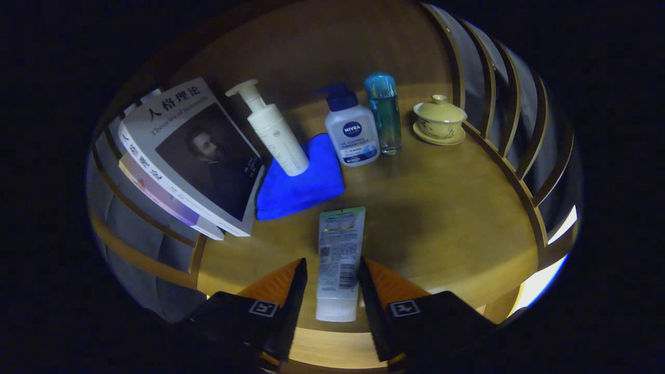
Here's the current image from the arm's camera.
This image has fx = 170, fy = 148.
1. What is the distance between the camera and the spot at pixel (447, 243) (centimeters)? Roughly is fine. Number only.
14
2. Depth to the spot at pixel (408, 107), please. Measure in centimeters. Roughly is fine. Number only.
25
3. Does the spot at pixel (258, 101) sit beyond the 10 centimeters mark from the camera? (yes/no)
yes
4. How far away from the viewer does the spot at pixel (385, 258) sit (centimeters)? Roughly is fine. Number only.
16
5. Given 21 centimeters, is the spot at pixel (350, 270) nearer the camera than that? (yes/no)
yes
